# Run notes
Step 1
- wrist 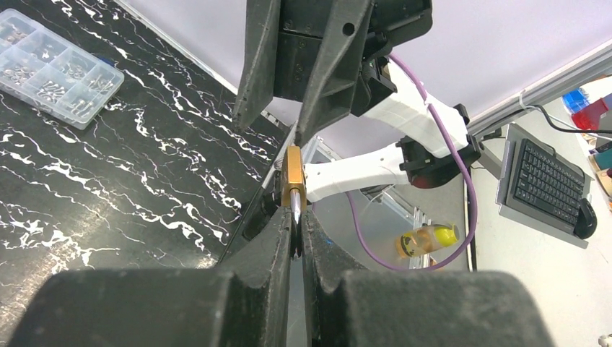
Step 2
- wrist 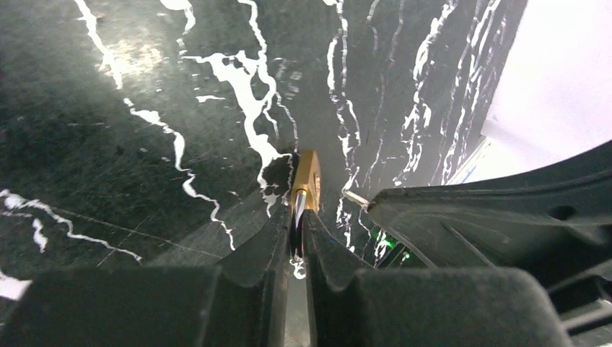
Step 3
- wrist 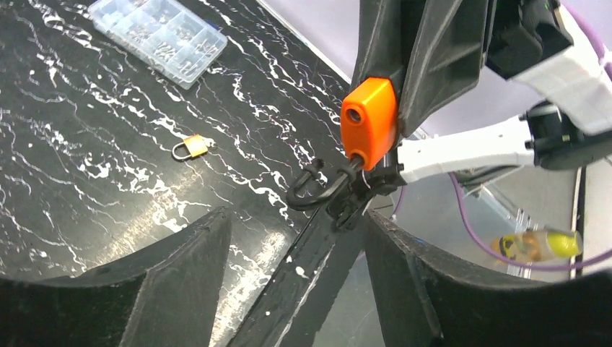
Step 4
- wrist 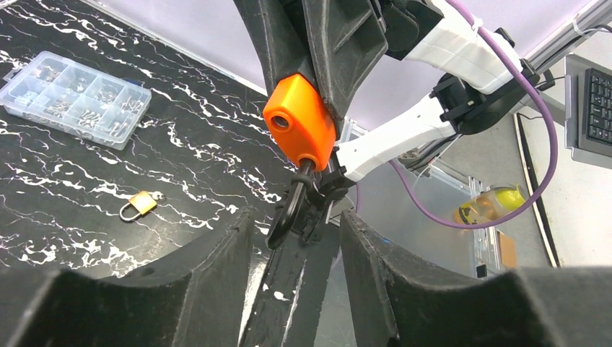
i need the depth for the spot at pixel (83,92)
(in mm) Approximately 561 mm.
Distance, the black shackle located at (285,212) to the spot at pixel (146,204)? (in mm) Approximately 484 mm.
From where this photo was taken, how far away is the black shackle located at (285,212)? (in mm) Approximately 134 mm.
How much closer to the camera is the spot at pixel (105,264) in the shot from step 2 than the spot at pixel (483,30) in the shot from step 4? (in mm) 230 mm.
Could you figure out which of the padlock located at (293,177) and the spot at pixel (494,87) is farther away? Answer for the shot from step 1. The spot at pixel (494,87).
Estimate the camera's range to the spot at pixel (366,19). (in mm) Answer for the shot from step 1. Approximately 201 mm.
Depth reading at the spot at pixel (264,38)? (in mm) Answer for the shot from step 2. Approximately 123 mm.
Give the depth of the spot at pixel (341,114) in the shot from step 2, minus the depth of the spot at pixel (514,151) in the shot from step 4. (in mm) -2562 mm.
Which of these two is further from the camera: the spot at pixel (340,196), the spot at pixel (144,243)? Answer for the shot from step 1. The spot at pixel (340,196).
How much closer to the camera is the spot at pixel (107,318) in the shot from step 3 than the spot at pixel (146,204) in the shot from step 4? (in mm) 486 mm.
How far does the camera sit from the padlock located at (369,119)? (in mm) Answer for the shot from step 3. Approximately 150 mm.
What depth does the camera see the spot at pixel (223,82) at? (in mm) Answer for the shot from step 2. Approximately 119 mm.
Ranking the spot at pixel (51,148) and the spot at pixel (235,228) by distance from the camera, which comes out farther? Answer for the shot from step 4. The spot at pixel (51,148).
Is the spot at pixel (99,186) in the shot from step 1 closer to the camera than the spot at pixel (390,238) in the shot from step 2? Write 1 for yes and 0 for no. 0
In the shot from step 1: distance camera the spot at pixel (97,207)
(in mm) Approximately 522 mm.
